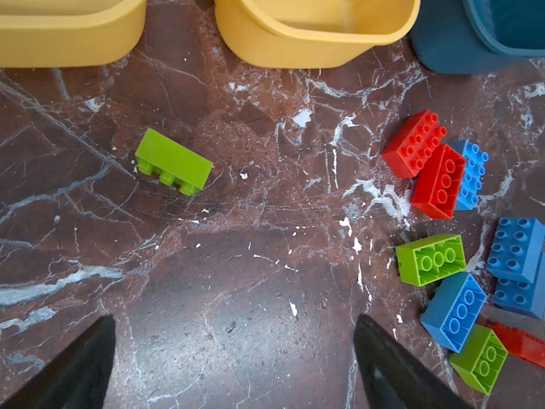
Operator: If this photo were turned upside down, which would then appear lower in it: the blue brick @ (x=449, y=317) or the red lego @ (x=409, y=151)?
Robot: The red lego.
Operator: Suppose the planner flips the frame vertically. Which side, right or left, holds the red lego @ (x=409, y=151)?
Robot: Right.
Operator: Turn this picture upside down. Is the green brick @ (x=182, y=167) then on the left or right of the red lego @ (x=409, y=151)?
Robot: Right.
Operator: If the arm drove the camera straight at either of the green brick @ (x=182, y=167) or the red lego @ (x=409, y=151) at the same speed, which would leave more time to stop before impact?
Robot: The red lego.
Operator: Judged from the camera's view, is the sentence 'the blue brick @ (x=449, y=317) is not on the gripper's right' true or false?
Robot: False.
Operator: Would `dist(the green lego @ (x=478, y=363)) < dist(the green brick @ (x=182, y=167))` evaluate to true, with dist measured from the camera?
Robot: No.
